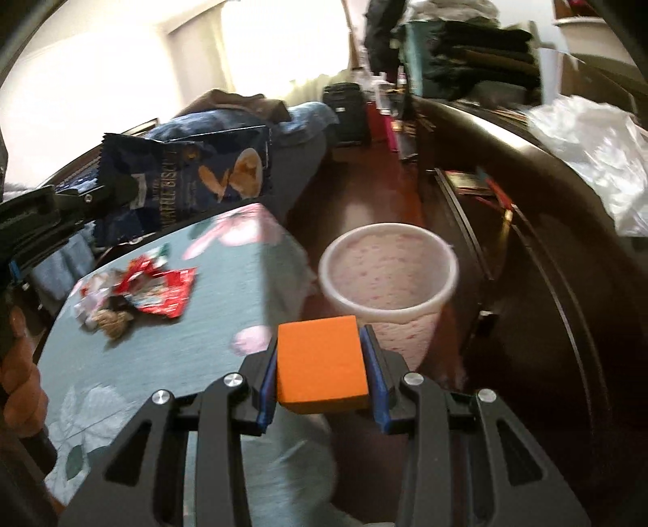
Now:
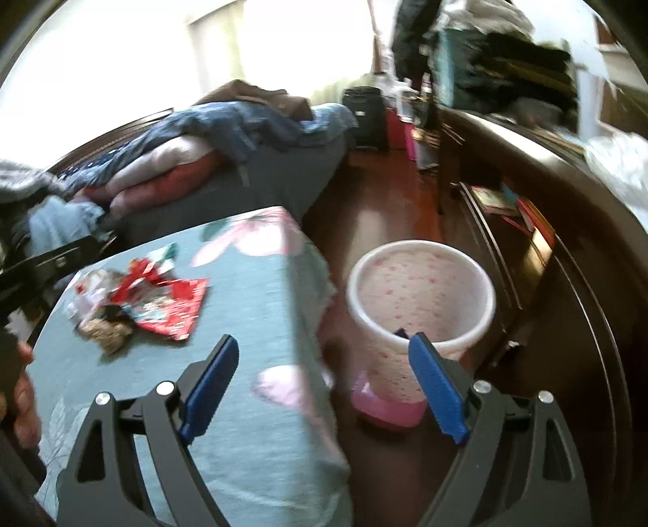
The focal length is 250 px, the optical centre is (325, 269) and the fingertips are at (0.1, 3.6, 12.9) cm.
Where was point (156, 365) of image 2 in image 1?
[156, 341]
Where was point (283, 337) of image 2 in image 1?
[256, 305]
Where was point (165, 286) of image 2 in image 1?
[160, 277]
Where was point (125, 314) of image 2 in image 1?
[127, 303]
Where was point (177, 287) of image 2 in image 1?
[170, 277]
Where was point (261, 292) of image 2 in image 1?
[240, 273]
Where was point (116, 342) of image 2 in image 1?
[121, 327]
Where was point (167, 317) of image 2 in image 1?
[163, 301]
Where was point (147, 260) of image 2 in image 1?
[143, 258]
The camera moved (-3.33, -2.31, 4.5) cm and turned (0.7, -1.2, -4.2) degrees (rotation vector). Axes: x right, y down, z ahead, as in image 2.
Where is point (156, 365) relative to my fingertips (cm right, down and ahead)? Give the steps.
Match in image 1: (156, 341)
Lens distortion: too large to triangulate
Depth by eye ≈ 19.1 cm
Right of the camera ≈ -16.6 cm
Down from the camera ≈ 9.5 cm
Offset = (right, down, depth) - fingertips = (-16.6, 9.5, 19.1) - (0.1, 3.6, 12.9) = (-16.7, 5.9, 6.2) cm
Between the fingers? no
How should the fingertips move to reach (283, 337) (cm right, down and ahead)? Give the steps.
Match in image 1: (256, 305)
Lens distortion: small
Without the rotation = (256, 305) rotated by (-0.7, 1.2, 4.2) degrees = (259, 303)
Shift in y = 303 - 337 = -34 px
Pixels from centre = 303 - 269 = 34 px
Depth = (focal length × move down - pixels from centre × move ahead) / shift = (250 × (-2.31) - 34 × 4.5) / (-34) = (-577.5 - 153) / (-34) = -730.5 / (-34) = 21.5 cm
Right of the camera ≈ -3.7 cm
Down from the camera ≈ 6.1 cm
Offset = (right, down, depth) - fingertips = (-3.7, 6.1, 21.5) - (0.1, 3.6, 12.9) = (-3.8, 2.5, 8.6) cm
Between the fingers? no
